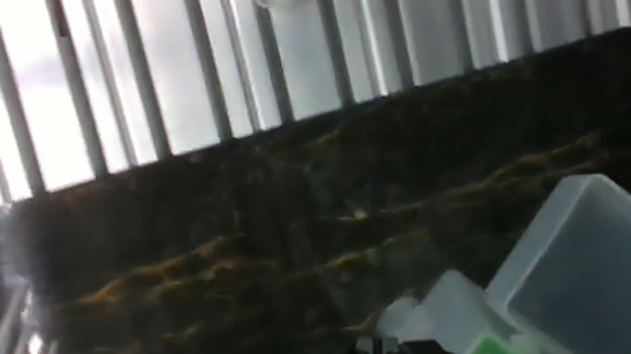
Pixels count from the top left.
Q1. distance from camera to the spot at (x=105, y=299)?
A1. roughly 48.9 cm

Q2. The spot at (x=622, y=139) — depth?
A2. roughly 45.9 cm

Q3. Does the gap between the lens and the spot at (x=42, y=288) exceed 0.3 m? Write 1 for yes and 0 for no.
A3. 1

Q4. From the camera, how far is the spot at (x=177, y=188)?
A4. roughly 47.5 cm

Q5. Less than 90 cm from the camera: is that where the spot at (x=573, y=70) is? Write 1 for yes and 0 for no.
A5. 1

